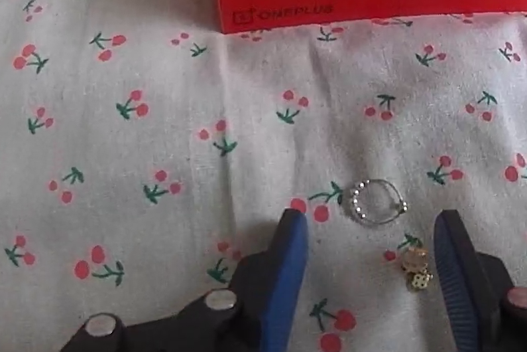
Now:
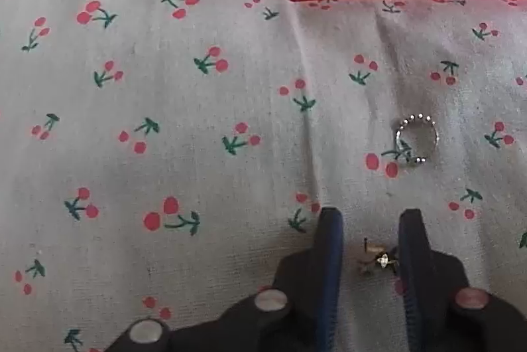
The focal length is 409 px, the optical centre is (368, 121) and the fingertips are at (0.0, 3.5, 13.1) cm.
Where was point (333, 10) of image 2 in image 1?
[265, 41]
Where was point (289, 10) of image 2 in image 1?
[218, 44]
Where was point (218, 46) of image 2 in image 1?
[140, 89]
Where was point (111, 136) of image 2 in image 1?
[42, 184]
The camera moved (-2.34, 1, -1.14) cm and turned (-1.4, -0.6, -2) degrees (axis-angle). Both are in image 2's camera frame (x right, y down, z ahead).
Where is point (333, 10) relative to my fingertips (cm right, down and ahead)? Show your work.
Match in image 1: (265, 41)
Lens distortion: small
Corrected for the turn = (265, 41) rotated by (1.4, 0.6, 2) degrees = (272, 27)
Disparity in x = 272 − 333 = -61 px
Pixels from centre = 272 − 368 = -96 px
Depth = (focal length × move right − pixels from centre × move ahead) / disparity = (409 × (-2.34) − (-96) × (-1.14)) / (-61) = (-957.06 − 109.44) / (-61) = -1066.5 / (-61) = 17.5 cm
Right of the camera ≈ -1.5 cm
Down from the camera ≈ -4.9 cm
From the fingertips = (right, down, depth) − fingertips = (-1.5, -4.9, 17.5) − (0.0, 3.5, 13.1) = (-1.5, -8.4, 4.4) cm
Between the fingers? no
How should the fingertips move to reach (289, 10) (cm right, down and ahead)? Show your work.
Match in image 1: (218, 44)
Lens distortion: too large to triangulate
Depth ≈ 16.1 cm
Right of the camera ≈ -3.2 cm
Down from the camera ≈ -4.5 cm
From the fingertips = (right, down, depth) − fingertips = (-3.2, -4.5, 16.1) − (0.0, 3.5, 13.1) = (-3.2, -8.0, 3.0) cm
Between the fingers? no
